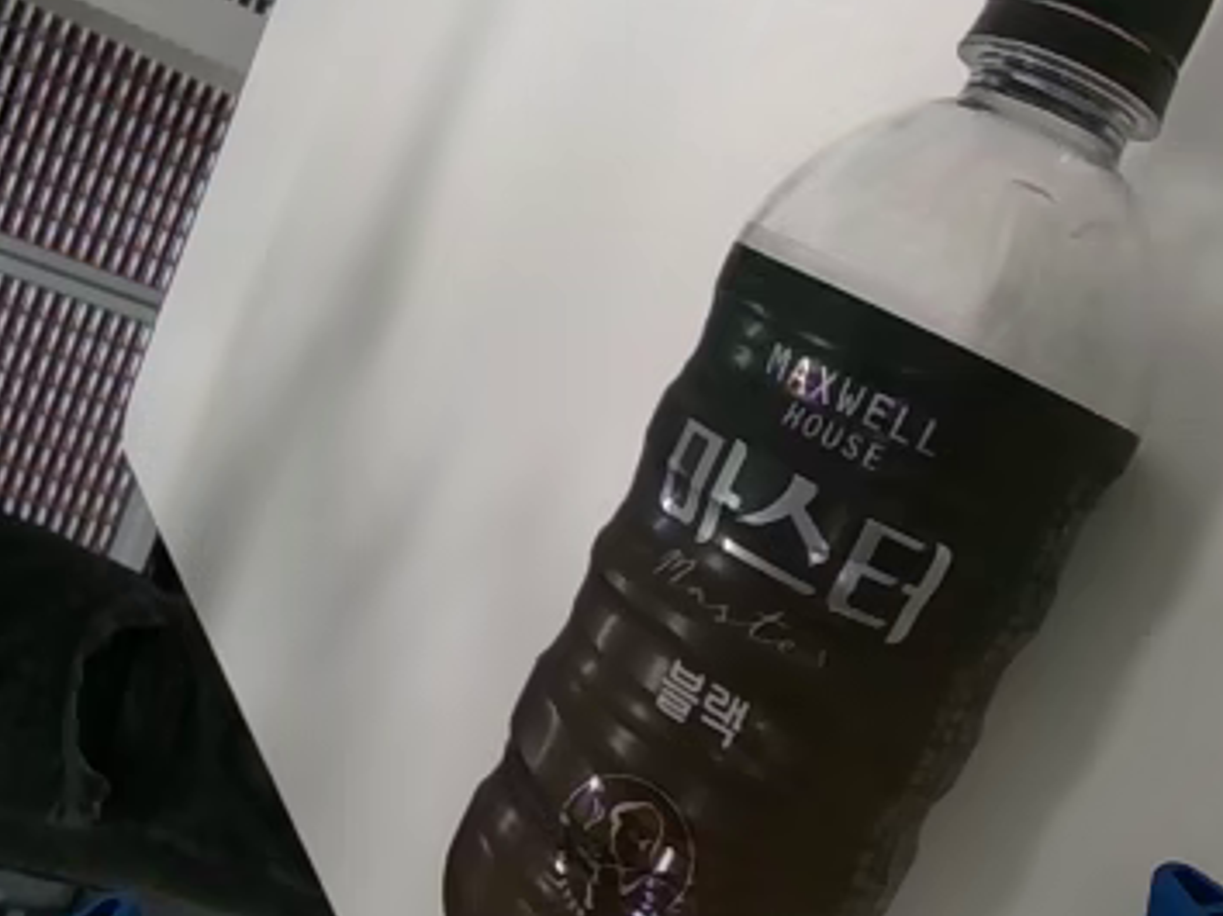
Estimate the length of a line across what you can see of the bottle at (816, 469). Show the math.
True size ≈ 6.5 cm
Edges: (672, 391), (1052, 597)
Apparent size = √((1052 - 672)² + (597 - 391)²) = 432 px
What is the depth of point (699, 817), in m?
0.196
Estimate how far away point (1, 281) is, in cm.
315.5
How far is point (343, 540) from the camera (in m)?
0.495
